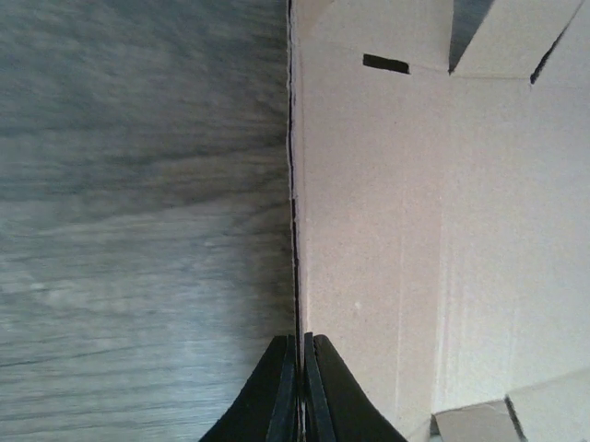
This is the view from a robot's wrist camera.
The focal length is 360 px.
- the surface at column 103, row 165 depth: 13.3cm
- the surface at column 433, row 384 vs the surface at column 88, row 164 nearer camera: The surface at column 88, row 164
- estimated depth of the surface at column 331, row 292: 13.7cm
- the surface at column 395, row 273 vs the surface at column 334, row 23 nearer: The surface at column 334, row 23
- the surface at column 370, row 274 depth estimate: 14.4cm
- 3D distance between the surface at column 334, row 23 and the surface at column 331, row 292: 9.6cm
